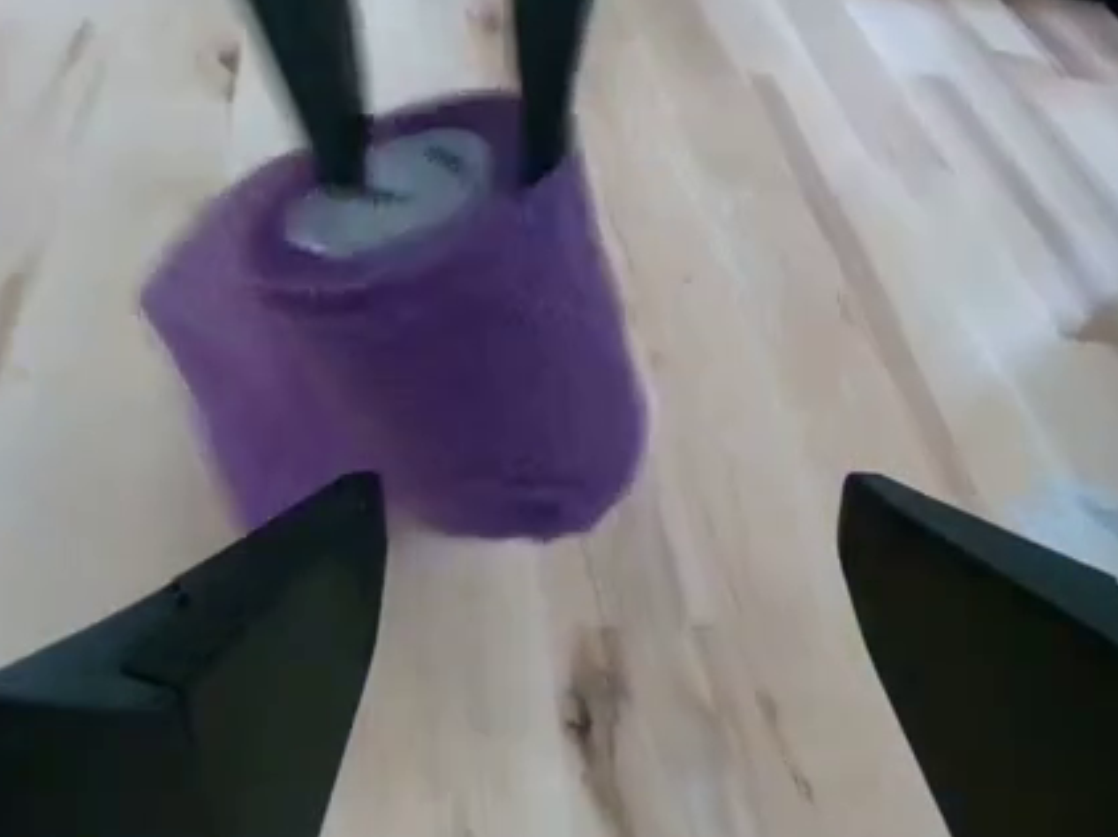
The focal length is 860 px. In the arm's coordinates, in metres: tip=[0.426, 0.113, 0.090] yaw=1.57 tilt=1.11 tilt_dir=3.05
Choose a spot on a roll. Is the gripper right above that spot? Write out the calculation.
Roll: at (417, 361)
Going straight down, the gripper lands at: (503, 763)
Offset right in the picture ~ -0.028 m
Offset up in the picture ~ 0.012 m
Picture right, in the arm's axes = (cos(yaw), sin(yaw)) = (cos(1.57), sin(1.57)) = (0.001, 1.000)
Picture up, in the arm's axes = (-sin(yaw), cos(yaw)) = (-1.000, 0.001)
Move = offset right * picture right + offset up * picture up = -0.028 * (0.001, 1.000) + 0.012 * (-1.000, 0.001) = (-0.012, -0.028) m
Target = tip + move = (0.426, 0.113) + (-0.012, -0.028) = (0.414, 0.085) m
Length of the move = sqrt((-0.012)**2 + (-0.028)**2) = 0.030 m
Lined up (within 0.02 m)? 0.030 >= 0.02, so no
